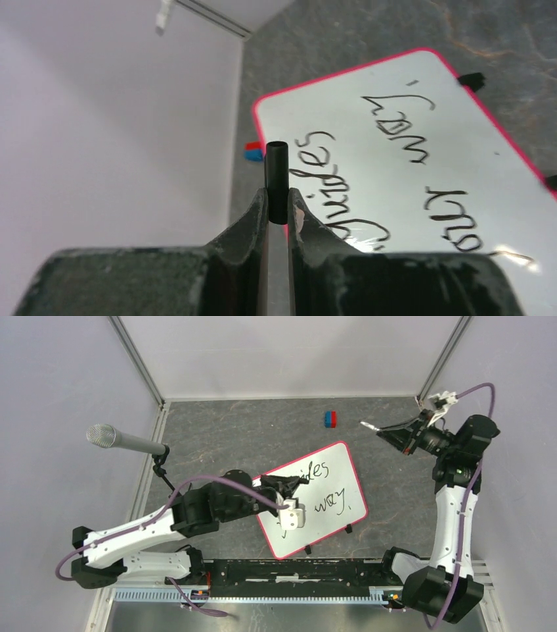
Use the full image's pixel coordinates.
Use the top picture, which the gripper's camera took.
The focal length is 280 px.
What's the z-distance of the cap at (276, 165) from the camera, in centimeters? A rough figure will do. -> Roughly 13 cm from the viewpoint.
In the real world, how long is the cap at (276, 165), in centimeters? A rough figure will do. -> I'd say 4 cm.
